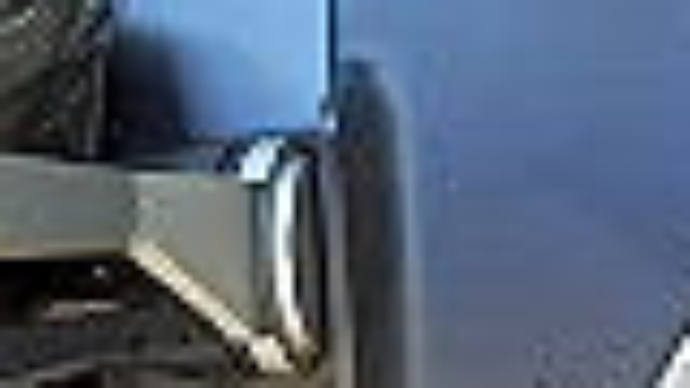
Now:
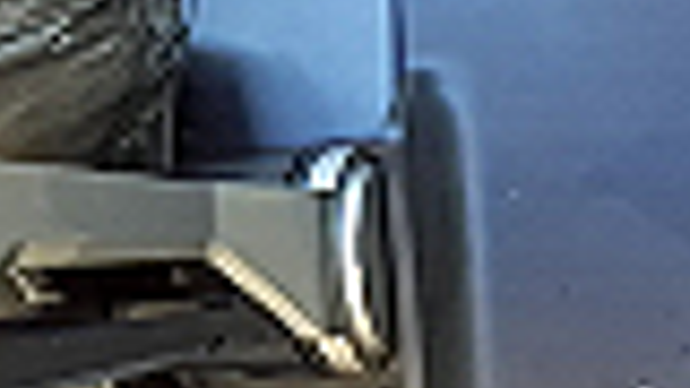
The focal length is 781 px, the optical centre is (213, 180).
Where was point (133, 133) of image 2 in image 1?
[56, 116]
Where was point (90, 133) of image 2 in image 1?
[9, 114]
